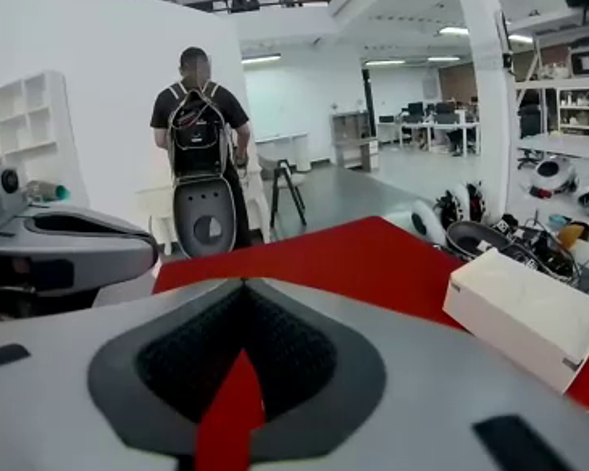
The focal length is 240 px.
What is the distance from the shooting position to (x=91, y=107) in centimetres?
148.1

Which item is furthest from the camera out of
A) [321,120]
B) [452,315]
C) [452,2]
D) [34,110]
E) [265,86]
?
[321,120]

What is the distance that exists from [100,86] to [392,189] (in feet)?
12.464

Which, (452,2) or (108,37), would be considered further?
(452,2)

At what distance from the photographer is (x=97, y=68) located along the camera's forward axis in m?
1.344

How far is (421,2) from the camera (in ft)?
7.666

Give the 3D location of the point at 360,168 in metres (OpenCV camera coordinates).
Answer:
(1.462, -1.389, 5.140)

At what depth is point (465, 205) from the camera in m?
1.749

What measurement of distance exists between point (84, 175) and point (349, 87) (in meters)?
4.901

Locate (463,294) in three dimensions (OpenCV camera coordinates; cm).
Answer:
(27.1, 10.6, 37.7)

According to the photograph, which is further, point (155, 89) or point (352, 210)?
point (352, 210)

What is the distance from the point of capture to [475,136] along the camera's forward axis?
513.6 centimetres

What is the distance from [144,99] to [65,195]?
3.654ft

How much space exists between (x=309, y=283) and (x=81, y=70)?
2507 mm

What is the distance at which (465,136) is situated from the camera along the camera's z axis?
481.9 cm

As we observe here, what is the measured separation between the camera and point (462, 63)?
5066 mm

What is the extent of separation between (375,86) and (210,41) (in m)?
4.952

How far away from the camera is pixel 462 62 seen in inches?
199.96

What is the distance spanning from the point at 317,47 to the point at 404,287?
5107 millimetres

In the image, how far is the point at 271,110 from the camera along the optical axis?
423.7cm

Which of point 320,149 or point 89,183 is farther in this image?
point 320,149

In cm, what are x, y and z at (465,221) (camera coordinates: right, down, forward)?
(126.7, -3.8, 170.2)

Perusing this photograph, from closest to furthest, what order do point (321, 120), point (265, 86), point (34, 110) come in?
1. point (34, 110)
2. point (265, 86)
3. point (321, 120)
